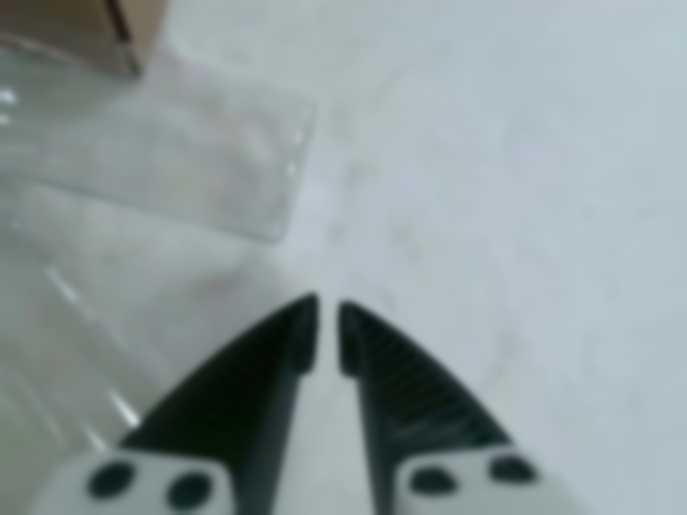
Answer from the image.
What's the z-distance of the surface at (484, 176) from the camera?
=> 20.5cm.
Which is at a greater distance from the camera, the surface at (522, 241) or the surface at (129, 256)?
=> The surface at (522, 241).
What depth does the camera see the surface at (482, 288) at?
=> 19.0cm.
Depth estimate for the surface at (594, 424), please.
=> 18.4cm.
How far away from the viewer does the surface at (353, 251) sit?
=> 18.4cm.
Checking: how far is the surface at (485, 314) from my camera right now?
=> 18.7cm.
